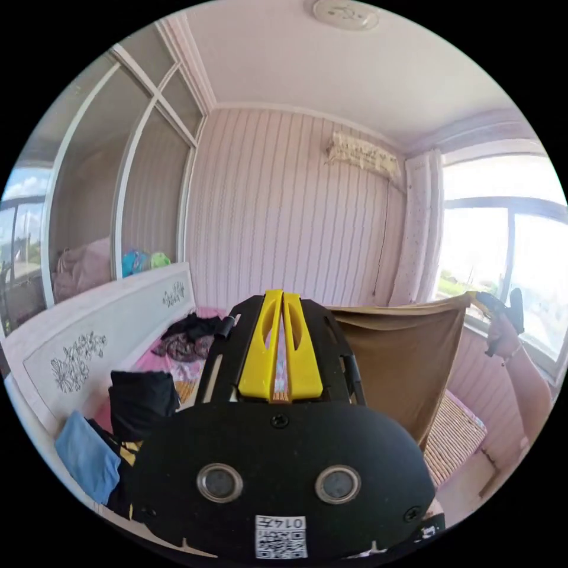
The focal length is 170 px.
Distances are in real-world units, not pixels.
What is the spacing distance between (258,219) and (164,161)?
1.279 meters

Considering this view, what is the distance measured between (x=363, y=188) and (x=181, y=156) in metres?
2.160

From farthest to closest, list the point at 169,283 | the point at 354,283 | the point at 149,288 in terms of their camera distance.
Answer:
the point at 354,283 > the point at 169,283 > the point at 149,288

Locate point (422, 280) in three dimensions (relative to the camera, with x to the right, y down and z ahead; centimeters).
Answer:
(159.7, -10.9, 156.9)

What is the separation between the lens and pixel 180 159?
1246mm

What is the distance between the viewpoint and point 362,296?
7.023ft

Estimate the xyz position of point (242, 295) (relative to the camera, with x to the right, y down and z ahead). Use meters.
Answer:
(-0.530, 0.066, 1.967)

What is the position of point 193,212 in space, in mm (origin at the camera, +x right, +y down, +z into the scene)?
(-1045, -865, 1586)

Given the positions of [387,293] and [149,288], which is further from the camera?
[387,293]

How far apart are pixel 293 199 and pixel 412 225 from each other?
154.6 cm

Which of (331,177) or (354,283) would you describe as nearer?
(331,177)

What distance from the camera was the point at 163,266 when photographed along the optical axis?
1.223 meters

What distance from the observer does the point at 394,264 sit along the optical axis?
2027 mm

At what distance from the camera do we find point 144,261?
1117 millimetres

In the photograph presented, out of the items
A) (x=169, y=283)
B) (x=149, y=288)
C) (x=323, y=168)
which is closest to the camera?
(x=149, y=288)

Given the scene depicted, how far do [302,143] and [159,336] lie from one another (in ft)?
7.938

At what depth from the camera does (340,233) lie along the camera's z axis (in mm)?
1880

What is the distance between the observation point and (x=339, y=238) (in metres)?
1.894

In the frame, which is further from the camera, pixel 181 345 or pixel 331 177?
pixel 331 177

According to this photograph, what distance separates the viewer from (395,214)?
183.8cm

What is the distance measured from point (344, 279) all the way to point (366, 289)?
376mm

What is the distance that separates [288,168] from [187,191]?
45.28 inches

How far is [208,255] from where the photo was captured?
1.763m
